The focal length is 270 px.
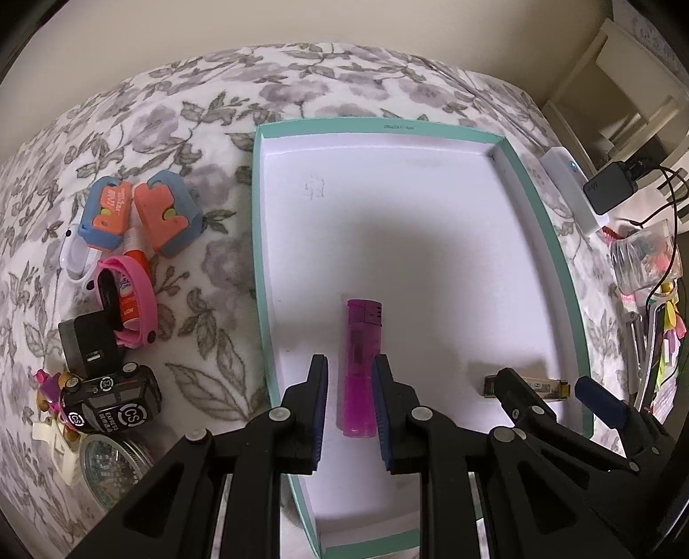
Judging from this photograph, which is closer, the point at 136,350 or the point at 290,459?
the point at 290,459

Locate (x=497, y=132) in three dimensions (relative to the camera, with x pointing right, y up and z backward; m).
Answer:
(0.183, 0.180, -0.257)

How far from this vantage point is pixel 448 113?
253 millimetres

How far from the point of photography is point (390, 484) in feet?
0.436

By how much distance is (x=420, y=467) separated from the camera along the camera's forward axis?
0.208ft

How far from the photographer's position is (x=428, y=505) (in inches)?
1.76

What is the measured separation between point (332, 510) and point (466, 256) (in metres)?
0.199

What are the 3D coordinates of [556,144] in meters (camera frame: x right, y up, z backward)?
(0.326, 0.216, -0.288)

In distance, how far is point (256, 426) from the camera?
0.067m

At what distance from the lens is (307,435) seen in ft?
0.225

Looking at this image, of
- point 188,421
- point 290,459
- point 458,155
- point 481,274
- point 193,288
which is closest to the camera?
point 290,459

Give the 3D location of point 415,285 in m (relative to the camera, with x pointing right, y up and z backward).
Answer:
(0.047, -0.004, -0.177)

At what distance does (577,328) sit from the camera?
0.159m

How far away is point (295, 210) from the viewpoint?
0.606 feet

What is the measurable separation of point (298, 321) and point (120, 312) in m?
0.123

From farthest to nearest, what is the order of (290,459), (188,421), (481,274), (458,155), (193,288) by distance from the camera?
(458,155), (481,274), (193,288), (188,421), (290,459)

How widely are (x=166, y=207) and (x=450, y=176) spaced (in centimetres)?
22.8

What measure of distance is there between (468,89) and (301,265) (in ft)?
1.132

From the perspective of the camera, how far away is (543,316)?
0.183 metres

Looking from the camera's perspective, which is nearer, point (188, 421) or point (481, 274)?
point (188, 421)

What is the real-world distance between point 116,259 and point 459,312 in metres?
0.230

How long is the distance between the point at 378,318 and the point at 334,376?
0.140 feet

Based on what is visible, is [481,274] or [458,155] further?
[458,155]
